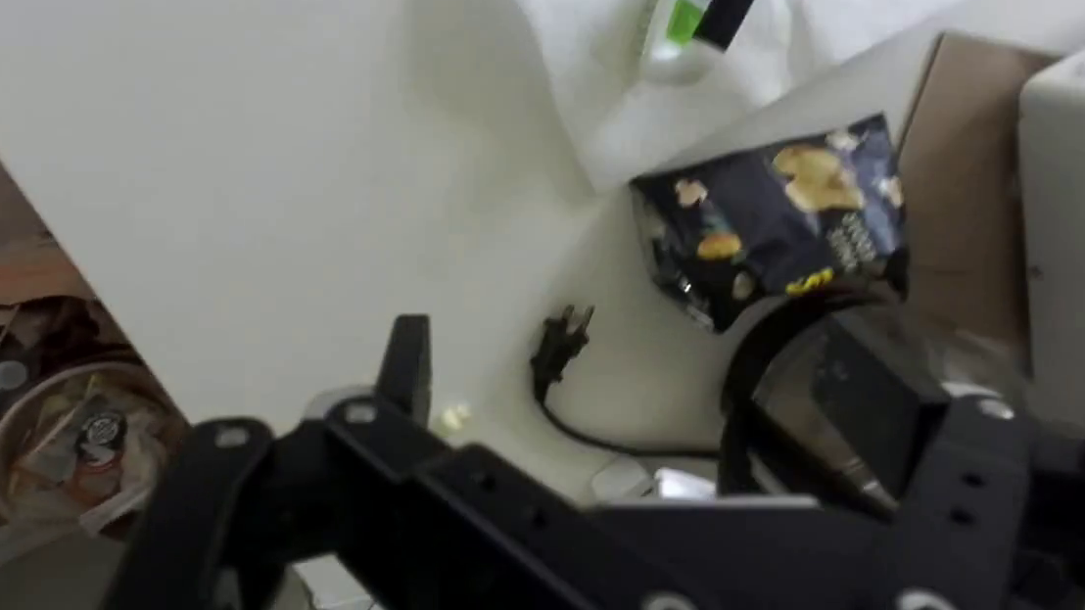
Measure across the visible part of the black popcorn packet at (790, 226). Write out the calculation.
Physical size: about 15.8 cm
Edges: (646, 258), (903, 203)
Size in the image = sqrt((903 - 646)^2 + (258 - 203)^2) = 263 px
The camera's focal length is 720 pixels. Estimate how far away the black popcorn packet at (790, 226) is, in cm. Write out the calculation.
Depth = focal length * physical size / size in the image = 720 * 15.8 / 263 = 43.3 cm
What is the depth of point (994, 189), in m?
0.517
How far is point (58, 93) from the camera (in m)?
0.372
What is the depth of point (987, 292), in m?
0.550
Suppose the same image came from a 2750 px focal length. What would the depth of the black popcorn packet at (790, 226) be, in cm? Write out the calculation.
Depth = focal length * physical size / size in the image = 2750 * 15.8 / 263 = 165.2 cm
